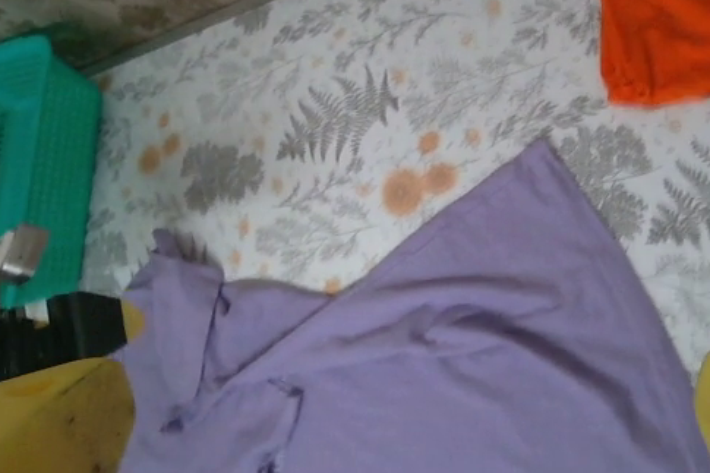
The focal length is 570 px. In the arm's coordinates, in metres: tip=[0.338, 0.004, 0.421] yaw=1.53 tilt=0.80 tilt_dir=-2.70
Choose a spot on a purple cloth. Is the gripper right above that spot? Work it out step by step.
Purple cloth: at (498, 374)
Where the gripper would land: (632, 319)
Offset right in the picture ≈ -0.113 m
Offset up in the picture ≈ -0.044 m
Picture right, in the arm's axes = (cos(yaw), sin(yaw)) = (cos(1.53), sin(1.53)) = (0.041, 0.999)
Picture up, in the arm's axes = (-sin(yaw), cos(yaw)) = (-0.999, 0.041)
Move = offset right * picture right + offset up * picture up = -0.113 * (0.041, 0.999) + (-0.044) * (-0.999, 0.041) = (0.039, -0.115) m
Target = tip + move = (0.338, 0.004) + (0.039, -0.115) = (0.377, -0.111) m
Distance to move = sqrt(0.039^2 + (-0.115)^2) = 0.121 m
Lined up (within 0.02 m)? 0.121 >= 0.02, so no
